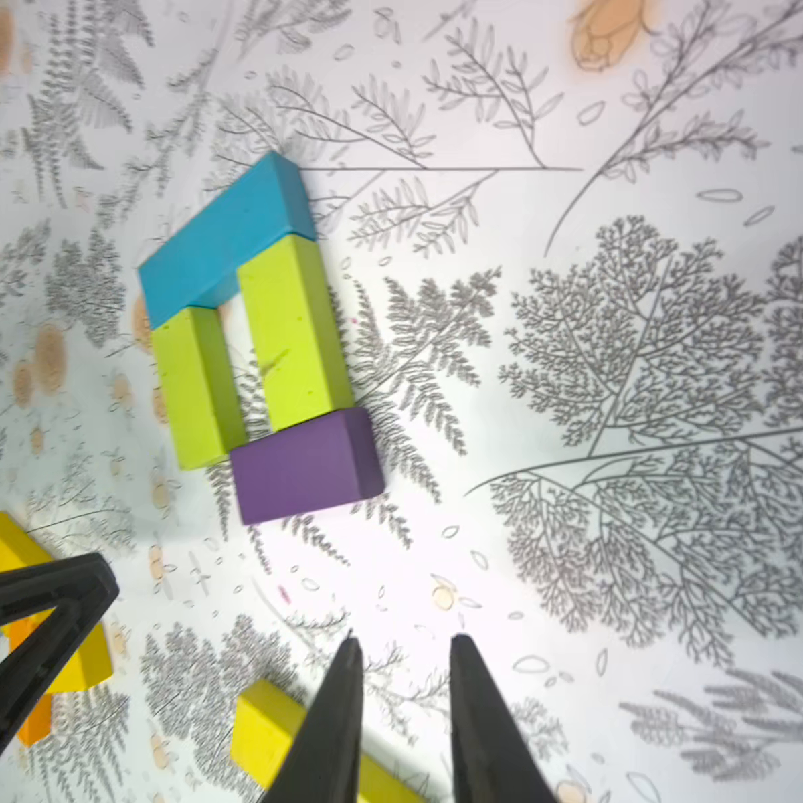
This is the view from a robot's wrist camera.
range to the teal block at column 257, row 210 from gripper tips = 0.144 m
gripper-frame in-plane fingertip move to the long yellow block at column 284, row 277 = Left: 0.042 m, up: 0.055 m
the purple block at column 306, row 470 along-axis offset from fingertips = 0.068 m
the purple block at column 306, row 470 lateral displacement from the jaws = Left: 0.033 m
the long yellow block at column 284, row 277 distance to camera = 0.157 m
